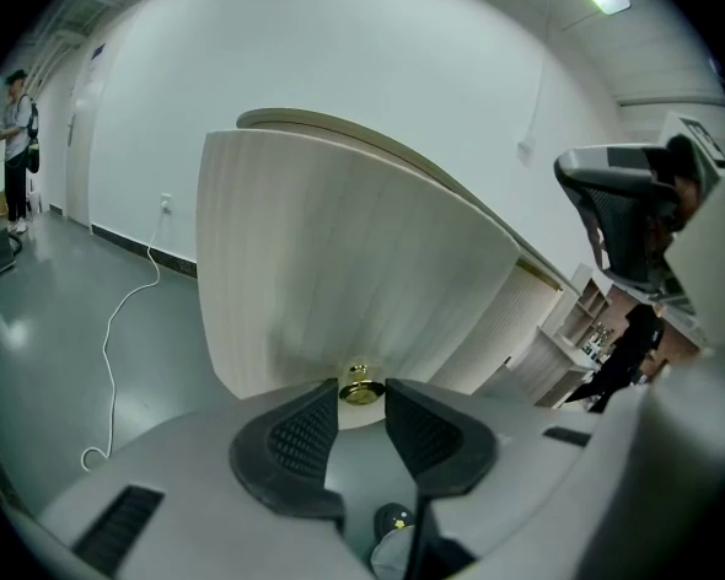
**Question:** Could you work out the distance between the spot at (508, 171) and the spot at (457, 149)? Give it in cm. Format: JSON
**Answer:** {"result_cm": 32.0}

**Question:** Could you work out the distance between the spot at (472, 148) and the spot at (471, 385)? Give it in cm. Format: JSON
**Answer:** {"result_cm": 111.2}

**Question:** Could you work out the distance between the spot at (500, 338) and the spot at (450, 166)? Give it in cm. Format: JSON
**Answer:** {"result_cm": 80.4}

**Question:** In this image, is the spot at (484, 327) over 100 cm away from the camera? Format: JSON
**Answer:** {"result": false}

